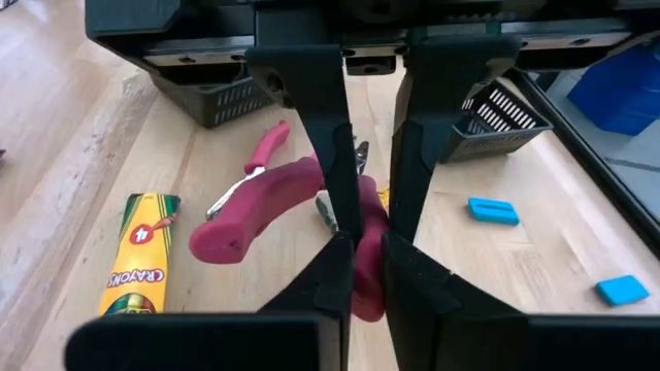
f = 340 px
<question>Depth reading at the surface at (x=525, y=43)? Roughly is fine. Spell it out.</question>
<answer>one hundred seventeen millimetres</answer>
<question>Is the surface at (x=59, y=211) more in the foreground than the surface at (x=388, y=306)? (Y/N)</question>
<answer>N</answer>
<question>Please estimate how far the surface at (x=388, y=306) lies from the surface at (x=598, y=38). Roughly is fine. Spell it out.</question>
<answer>one hundred sixteen millimetres</answer>
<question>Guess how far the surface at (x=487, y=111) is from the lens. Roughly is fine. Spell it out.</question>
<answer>four hundred fifty-seven millimetres</answer>
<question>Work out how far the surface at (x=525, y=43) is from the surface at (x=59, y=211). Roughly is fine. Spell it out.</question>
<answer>two hundred eighty-eight millimetres</answer>
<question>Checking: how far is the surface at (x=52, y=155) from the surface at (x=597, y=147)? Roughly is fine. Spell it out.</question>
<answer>three thousand one hundred seventy-six millimetres</answer>
